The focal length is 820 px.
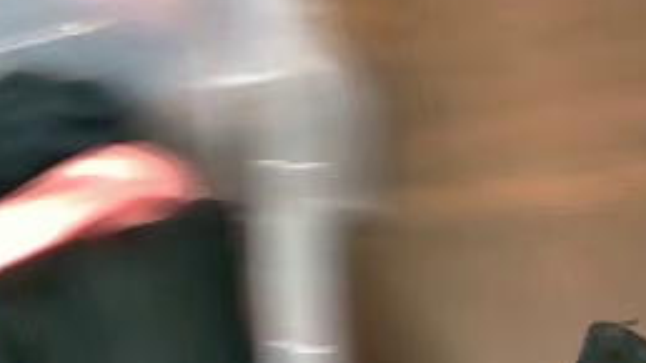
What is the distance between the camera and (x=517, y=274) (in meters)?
0.344

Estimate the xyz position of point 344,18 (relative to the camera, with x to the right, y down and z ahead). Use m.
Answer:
(0.009, -0.076, 0.380)

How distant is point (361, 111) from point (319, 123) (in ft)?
0.065

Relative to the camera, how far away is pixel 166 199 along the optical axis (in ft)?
1.086

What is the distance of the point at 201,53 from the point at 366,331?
0.141 metres

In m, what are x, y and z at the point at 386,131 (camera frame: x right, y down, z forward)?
(0.026, -0.023, 0.368)

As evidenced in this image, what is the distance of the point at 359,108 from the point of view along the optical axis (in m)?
0.373

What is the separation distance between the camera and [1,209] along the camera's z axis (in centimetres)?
33.0

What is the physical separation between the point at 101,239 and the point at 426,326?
13.9 centimetres

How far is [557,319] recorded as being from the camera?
13.28 inches

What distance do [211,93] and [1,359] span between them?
0.152 metres

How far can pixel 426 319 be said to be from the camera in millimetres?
354

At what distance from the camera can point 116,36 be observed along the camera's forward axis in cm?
33.1

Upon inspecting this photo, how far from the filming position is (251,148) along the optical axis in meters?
0.380

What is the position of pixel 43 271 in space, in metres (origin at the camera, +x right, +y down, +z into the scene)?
(-0.108, 0.035, 0.306)

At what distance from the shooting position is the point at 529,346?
34.0 cm

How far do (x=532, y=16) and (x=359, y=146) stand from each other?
90mm

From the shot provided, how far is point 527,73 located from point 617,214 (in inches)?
2.51
